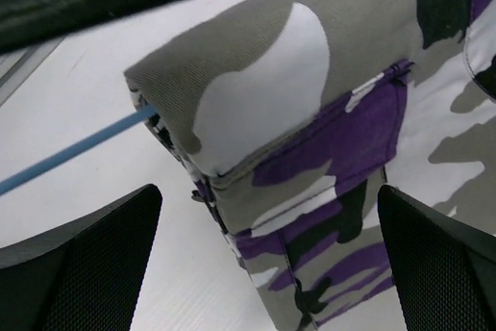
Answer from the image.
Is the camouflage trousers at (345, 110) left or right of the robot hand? Right
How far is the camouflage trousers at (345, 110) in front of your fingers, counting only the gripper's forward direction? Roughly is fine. 3 cm
